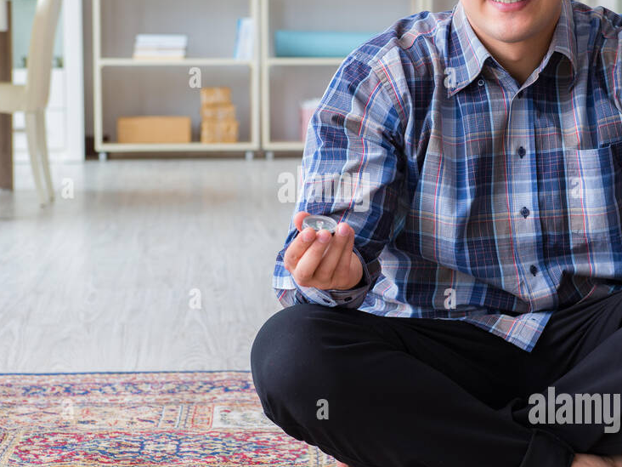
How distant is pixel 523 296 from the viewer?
1344mm

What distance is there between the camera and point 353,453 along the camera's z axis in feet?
4.08

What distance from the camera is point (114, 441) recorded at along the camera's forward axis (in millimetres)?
1582

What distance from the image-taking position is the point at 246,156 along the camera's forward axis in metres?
6.00

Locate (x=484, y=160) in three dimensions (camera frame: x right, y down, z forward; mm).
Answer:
(195, -82, 1329)

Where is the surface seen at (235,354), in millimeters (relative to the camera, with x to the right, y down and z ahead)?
(-132, 212, 2088)

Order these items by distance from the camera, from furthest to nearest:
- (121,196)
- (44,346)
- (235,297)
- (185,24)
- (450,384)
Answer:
1. (185,24)
2. (121,196)
3. (235,297)
4. (44,346)
5. (450,384)

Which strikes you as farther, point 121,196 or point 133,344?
point 121,196

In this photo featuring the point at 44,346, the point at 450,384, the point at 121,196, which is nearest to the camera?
the point at 450,384

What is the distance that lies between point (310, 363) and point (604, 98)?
462 millimetres

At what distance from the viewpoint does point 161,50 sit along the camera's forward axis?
5.95 m

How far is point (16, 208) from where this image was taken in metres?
4.08

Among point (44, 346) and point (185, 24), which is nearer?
point (44, 346)

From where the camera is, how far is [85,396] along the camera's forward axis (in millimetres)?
1807

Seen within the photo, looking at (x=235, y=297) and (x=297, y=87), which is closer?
(x=235, y=297)

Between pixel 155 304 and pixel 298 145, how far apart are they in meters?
3.62

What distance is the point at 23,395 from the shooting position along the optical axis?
71.4 inches

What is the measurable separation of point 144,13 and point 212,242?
3090mm

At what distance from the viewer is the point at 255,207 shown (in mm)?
4096

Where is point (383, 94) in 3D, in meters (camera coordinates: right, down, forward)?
(0.08, -0.15, 1.31)

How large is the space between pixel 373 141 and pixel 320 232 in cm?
20

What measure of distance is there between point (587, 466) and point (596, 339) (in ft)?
0.46

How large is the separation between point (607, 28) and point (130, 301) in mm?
1442
